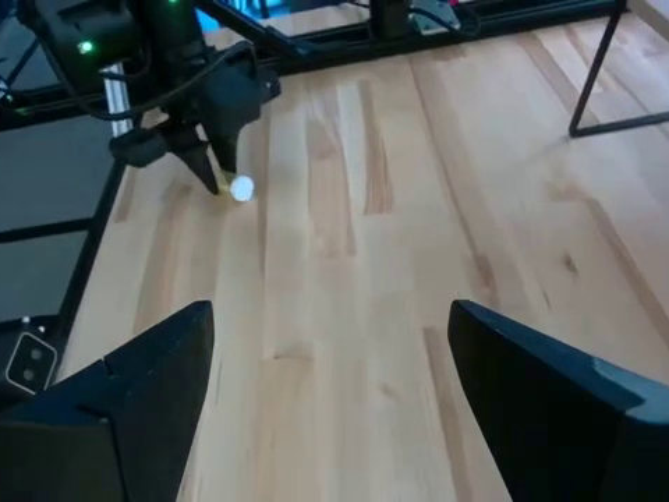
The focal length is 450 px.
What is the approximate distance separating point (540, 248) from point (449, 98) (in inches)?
9.24

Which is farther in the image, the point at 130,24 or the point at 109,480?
the point at 130,24

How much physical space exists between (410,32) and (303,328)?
1.453ft

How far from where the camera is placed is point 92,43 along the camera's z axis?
32.9 cm

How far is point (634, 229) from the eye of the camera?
15.62 inches

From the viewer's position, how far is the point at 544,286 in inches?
14.75

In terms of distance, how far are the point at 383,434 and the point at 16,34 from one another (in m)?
3.97

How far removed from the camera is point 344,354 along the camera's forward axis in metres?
0.36

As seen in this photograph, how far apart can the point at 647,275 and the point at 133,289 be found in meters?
0.45

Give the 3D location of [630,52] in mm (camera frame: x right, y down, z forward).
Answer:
(347, -234, 549)

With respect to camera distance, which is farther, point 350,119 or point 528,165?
point 350,119

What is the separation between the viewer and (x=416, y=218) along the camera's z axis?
0.44 meters

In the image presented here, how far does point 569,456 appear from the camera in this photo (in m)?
0.07

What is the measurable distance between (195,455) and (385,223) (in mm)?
258

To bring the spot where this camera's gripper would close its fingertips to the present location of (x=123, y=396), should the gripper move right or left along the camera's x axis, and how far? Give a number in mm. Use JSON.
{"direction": "left", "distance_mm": 31}

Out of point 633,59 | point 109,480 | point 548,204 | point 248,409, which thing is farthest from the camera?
point 633,59

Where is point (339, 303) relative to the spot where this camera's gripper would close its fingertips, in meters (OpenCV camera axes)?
(0.001, 0.027, 0.280)

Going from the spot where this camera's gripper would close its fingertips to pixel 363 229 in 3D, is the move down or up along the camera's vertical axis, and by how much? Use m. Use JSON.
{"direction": "up", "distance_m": 0.038}

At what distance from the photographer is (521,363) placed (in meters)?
0.08

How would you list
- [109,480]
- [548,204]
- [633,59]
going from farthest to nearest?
[633,59] > [548,204] > [109,480]

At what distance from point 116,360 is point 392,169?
436 millimetres

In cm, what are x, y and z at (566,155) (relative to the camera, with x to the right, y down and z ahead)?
(22.9, -9.5, 46.1)

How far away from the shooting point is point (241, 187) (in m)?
0.48

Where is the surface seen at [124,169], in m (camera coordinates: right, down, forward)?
(-0.267, -0.104, 0.552)

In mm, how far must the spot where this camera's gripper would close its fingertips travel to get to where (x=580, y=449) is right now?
54

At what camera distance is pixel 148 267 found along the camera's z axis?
44.4 cm

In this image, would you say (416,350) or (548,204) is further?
(548,204)
